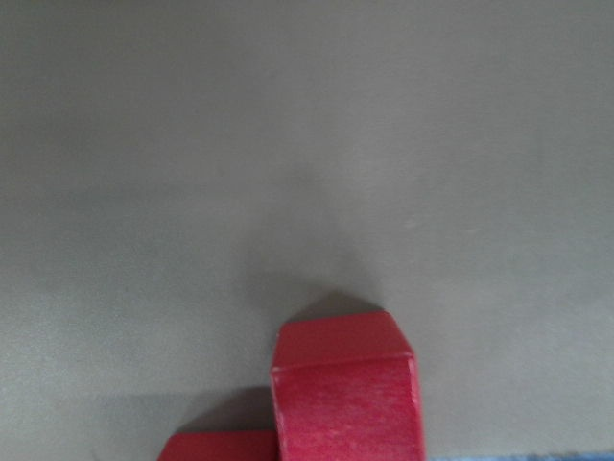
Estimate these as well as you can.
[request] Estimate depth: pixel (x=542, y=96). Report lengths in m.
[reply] Approximately 0.211 meters
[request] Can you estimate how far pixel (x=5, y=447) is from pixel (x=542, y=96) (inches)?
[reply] Approximately 12.9 inches
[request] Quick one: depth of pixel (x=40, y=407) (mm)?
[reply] Approximately 234 millimeters
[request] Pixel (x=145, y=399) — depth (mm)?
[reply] Approximately 232 millimeters
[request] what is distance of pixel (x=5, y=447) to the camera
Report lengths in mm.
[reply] Approximately 238 millimeters
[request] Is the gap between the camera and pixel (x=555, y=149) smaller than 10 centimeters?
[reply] Nope
